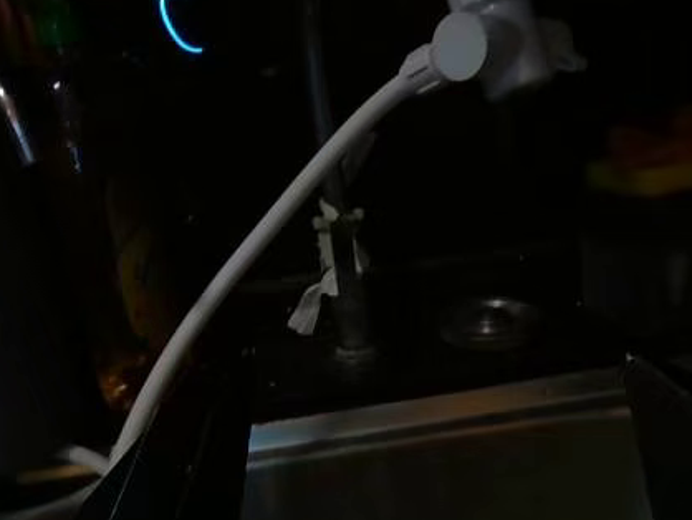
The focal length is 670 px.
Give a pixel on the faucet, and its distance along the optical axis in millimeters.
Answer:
[495,7], 301 millimeters

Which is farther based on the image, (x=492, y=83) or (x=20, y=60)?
(x=20, y=60)

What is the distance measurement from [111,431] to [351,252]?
0.201 m

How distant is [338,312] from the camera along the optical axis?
1.540 ft

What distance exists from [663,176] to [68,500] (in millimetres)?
443

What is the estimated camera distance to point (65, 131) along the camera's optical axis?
411mm

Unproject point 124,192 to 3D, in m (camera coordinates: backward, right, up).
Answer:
(-0.434, -0.140, 0.043)

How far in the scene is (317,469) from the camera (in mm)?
429

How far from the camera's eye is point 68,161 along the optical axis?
0.412 metres

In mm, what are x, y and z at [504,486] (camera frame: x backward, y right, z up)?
(-436, 106, -150)

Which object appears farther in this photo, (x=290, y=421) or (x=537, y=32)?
(x=290, y=421)

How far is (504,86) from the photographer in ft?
1.014

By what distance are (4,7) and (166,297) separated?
204 mm

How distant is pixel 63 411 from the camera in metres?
0.431

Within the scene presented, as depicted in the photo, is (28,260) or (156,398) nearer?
(156,398)

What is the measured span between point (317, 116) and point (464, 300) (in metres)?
0.189

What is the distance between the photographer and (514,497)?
1.437 feet

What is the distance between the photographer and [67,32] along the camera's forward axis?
420mm
